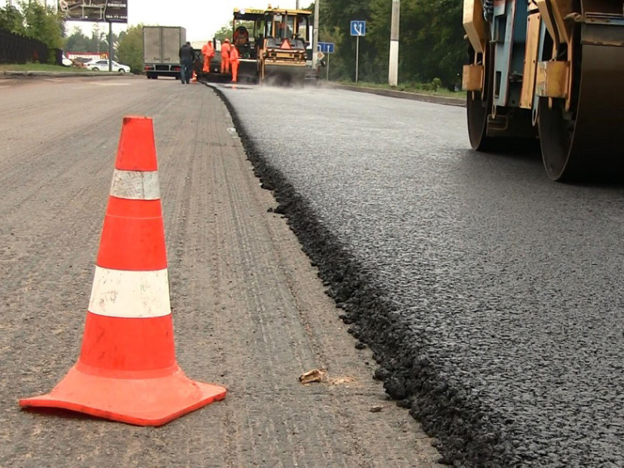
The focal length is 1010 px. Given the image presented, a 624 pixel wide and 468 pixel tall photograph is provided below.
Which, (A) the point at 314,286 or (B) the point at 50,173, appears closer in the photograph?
(A) the point at 314,286

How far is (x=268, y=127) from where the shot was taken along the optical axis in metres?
11.9

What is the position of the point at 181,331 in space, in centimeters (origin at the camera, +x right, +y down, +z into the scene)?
(-45, 33, 344)

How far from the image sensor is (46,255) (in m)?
4.60

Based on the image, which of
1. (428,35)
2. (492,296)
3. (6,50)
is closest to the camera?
(492,296)

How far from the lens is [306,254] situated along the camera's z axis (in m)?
4.80

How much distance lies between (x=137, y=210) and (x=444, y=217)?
117 inches

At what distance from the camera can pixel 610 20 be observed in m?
6.45

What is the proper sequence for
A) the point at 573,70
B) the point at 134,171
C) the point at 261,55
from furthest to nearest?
the point at 261,55
the point at 573,70
the point at 134,171

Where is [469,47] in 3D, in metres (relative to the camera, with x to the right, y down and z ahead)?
(1.60, -1.89, 10.23)

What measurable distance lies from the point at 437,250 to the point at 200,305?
1.31 meters

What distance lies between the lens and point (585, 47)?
6474 millimetres

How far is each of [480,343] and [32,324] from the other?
1.51 m

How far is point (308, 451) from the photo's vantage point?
2471 millimetres

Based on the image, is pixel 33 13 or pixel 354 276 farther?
pixel 33 13

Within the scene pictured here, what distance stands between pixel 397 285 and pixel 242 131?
25.6 feet

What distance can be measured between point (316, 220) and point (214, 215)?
2.51 feet

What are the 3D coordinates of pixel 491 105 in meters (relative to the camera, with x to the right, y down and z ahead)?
(1.60, -1.14, 8.96)

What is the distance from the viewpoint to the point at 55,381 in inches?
114

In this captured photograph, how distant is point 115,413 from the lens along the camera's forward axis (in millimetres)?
2617

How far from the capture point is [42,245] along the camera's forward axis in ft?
15.8

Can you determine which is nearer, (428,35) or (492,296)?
(492,296)

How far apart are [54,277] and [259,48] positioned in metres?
36.9
